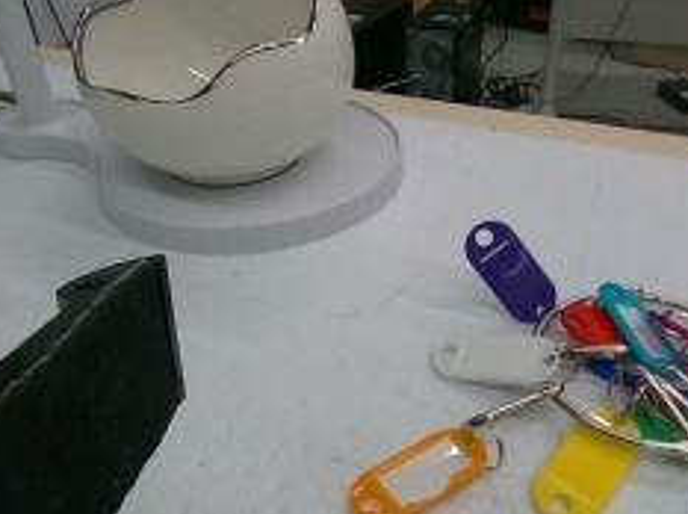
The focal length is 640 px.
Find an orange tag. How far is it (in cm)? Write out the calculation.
Location: (438, 468)
Opposite edges: (402, 450), (434, 503)
Apparent size = √((434 - 402)² + (503 - 450)²) = 62 px
Actual size ≈ 2.0 cm
Depth = focal length × actual size / apparent size = 640 × 2.0 / 62 = 20.6 cm
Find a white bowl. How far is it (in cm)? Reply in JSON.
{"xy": [249, 13], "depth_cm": 35.0}
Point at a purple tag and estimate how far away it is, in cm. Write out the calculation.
Location: (497, 255)
Opposite edges: (491, 285), (529, 256)
Apparent size = √((529 - 491)² + (285 - 256)²) = 48 px
Actual size ≈ 1.9 cm
Depth = focal length × actual size / apparent size = 640 × 1.9 / 48 = 25.3 cm
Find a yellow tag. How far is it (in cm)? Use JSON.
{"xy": [586, 471], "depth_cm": 20.3}
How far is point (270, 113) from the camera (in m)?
0.285
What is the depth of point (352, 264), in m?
0.295
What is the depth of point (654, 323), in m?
0.245
